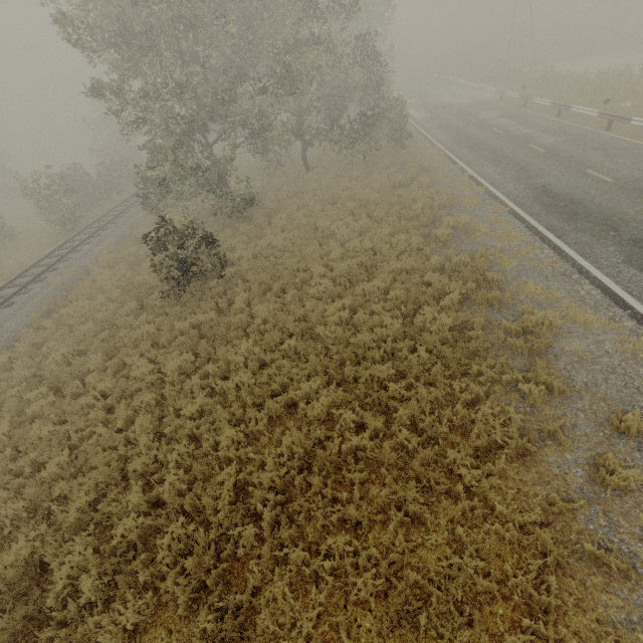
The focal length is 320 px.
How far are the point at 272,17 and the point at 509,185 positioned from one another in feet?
44.7

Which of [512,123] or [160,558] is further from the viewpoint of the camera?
[512,123]

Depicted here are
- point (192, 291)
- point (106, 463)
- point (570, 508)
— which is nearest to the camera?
point (570, 508)

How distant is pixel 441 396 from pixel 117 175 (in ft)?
109

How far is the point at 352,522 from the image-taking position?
17.5 feet

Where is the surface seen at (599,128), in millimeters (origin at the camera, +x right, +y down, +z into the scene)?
(15405, -10725, 17828)

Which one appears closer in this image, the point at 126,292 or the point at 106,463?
the point at 106,463

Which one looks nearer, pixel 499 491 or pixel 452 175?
pixel 499 491

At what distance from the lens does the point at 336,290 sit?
422 inches

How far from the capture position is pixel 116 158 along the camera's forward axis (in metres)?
30.8

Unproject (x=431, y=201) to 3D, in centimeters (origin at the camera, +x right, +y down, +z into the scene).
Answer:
(511, -557, 1492)

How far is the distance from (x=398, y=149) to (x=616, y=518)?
2365 cm

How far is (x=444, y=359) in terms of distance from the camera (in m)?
7.38

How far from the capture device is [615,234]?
9664 mm

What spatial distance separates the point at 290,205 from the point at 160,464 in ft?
46.9

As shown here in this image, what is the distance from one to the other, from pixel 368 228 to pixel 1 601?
46.6 ft

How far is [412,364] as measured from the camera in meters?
7.43

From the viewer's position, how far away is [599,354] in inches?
272

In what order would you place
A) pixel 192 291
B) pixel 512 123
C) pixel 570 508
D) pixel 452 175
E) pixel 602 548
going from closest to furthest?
1. pixel 602 548
2. pixel 570 508
3. pixel 192 291
4. pixel 452 175
5. pixel 512 123

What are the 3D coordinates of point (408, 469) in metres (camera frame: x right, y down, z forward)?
(1.56, 2.66, 5.76)

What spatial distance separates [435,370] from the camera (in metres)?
7.06

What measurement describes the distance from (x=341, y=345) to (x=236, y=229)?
11.4 m
